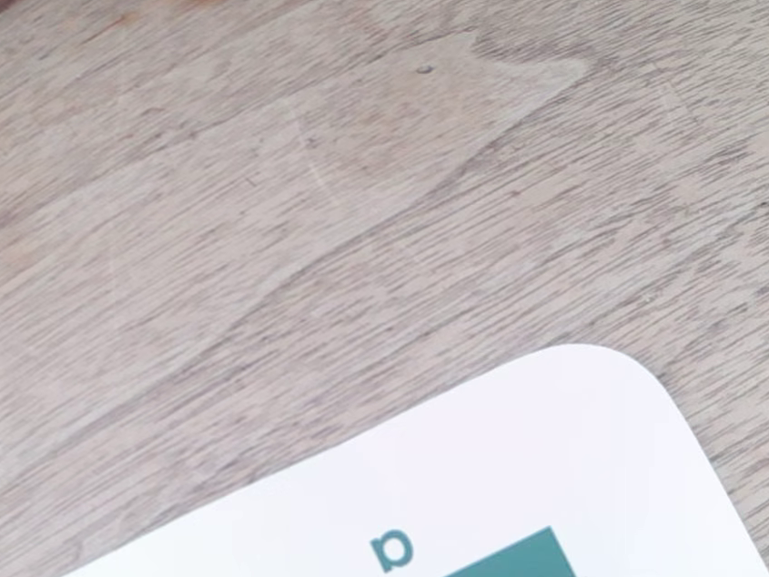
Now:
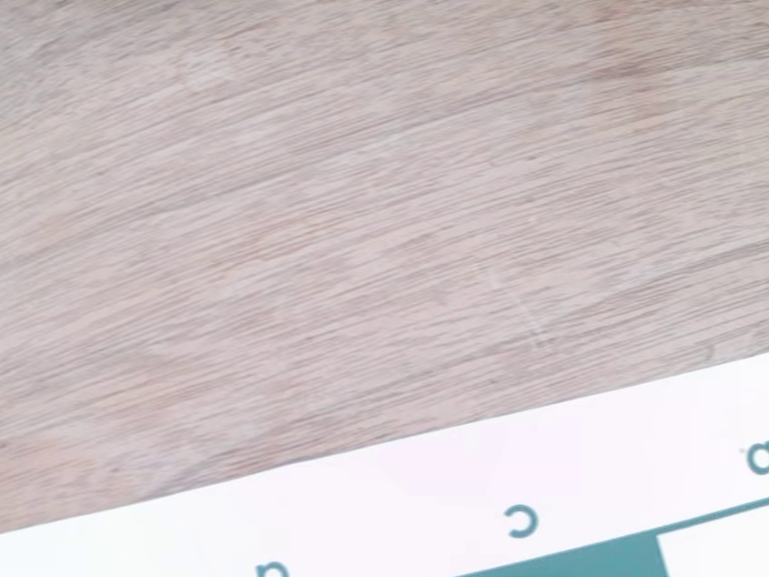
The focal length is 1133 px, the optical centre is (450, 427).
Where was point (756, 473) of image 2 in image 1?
out of view
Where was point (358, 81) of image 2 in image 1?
out of view
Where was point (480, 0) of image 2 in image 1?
out of view
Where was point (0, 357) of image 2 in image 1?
out of view
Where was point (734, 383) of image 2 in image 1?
out of view
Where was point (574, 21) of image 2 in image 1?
out of view
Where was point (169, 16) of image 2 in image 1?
out of view
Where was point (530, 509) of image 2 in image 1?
out of view
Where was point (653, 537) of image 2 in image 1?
out of view
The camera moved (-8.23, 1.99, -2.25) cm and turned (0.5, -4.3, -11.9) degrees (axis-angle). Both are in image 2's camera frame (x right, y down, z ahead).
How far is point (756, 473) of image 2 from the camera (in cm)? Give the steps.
In image 1: out of view, so can't triangulate
Depth by eye ≈ 16.3 cm
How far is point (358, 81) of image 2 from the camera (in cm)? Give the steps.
In image 1: out of view, so can't triangulate
Depth by eye ≈ 19.3 cm
